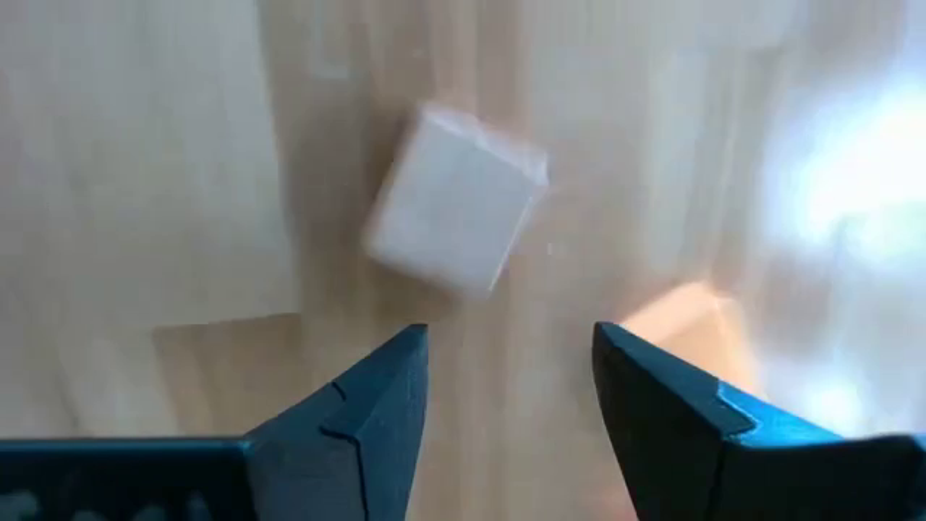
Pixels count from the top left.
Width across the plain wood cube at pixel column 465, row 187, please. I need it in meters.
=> 0.035
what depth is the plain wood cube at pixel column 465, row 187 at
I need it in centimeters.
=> 11.3
